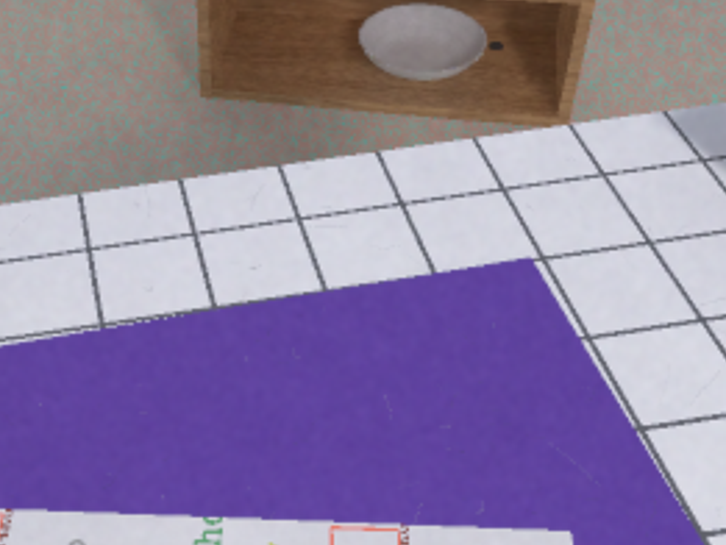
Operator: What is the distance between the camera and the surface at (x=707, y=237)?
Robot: 20.7 inches
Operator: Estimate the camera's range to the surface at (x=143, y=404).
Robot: 17.2 inches
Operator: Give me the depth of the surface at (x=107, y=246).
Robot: 19.7 inches
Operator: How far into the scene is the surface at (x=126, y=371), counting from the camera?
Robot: 17.7 inches
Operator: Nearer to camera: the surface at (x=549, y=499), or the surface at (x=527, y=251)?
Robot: The surface at (x=549, y=499)
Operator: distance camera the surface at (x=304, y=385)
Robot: 17.7 inches
